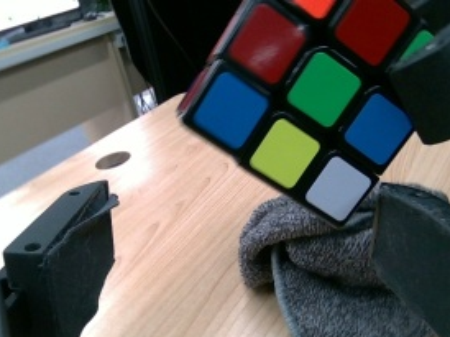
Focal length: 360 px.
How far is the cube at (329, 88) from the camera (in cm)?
10.7
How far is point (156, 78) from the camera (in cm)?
153.2
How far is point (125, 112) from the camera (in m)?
1.958
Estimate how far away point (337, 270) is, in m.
0.211
